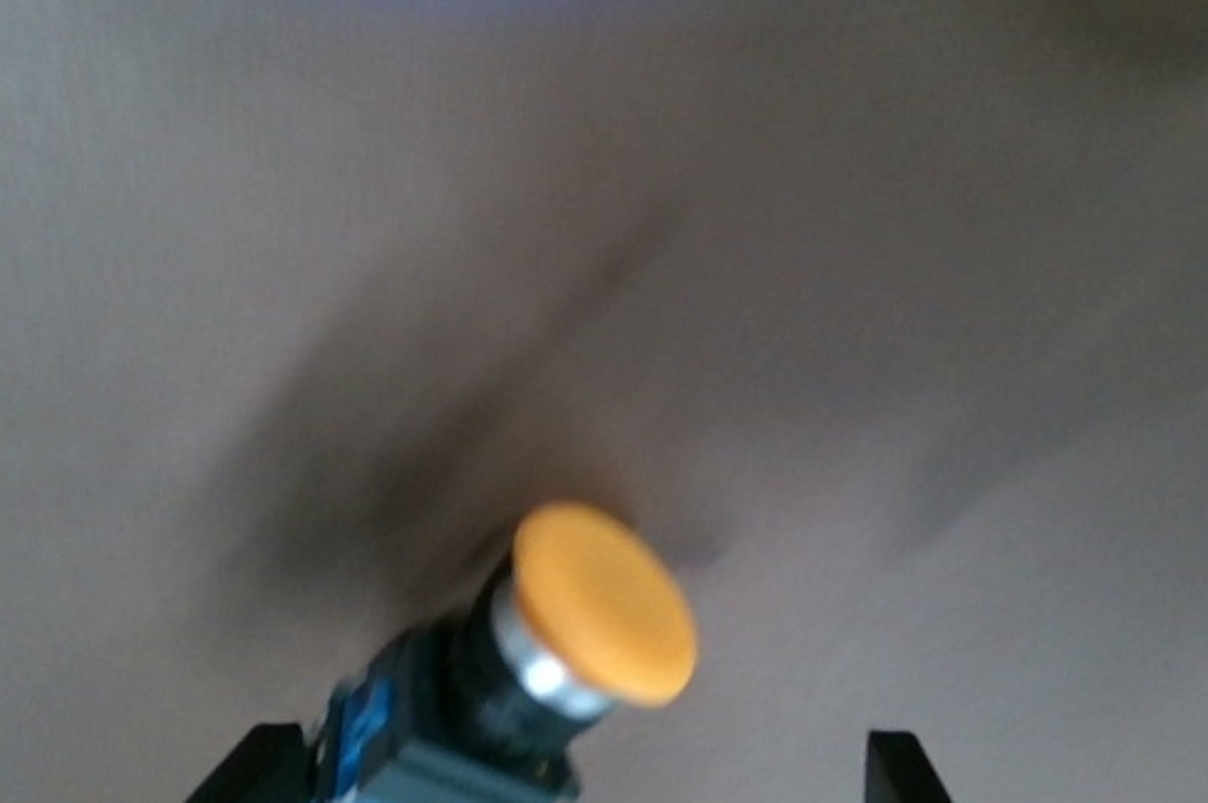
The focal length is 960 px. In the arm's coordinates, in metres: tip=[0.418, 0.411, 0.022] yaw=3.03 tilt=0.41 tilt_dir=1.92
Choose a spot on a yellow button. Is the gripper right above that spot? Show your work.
Yellow button: pixel (599, 598)
Going straight down, the gripper lands at: (593, 742)
Gap right in the picture ≈ 0.003 m
Gap up in the picture ≈ 0.029 m
Picture right, in the arm's axes = (cos(yaw), sin(yaw)) = (cos(3.03), sin(3.03)) = (-0.994, 0.111)
Picture up, in the arm's axes = (-sin(yaw), cos(yaw)) = (-0.111, -0.994)
Move = gap right × picture right + gap up × picture up = 0.003 × (-0.994, 0.111) + 0.029 × (-0.111, -0.994) = (-0.006, -0.028) m
New position = tip + move = (0.418, 0.411) + (-0.006, -0.028) = (0.412, 0.383) m
Length of the move = √((-0.006)² + (-0.028)²) = 0.029 m
Lined up (within 0.02 m)? 0.029 ≥ 0.02, so no
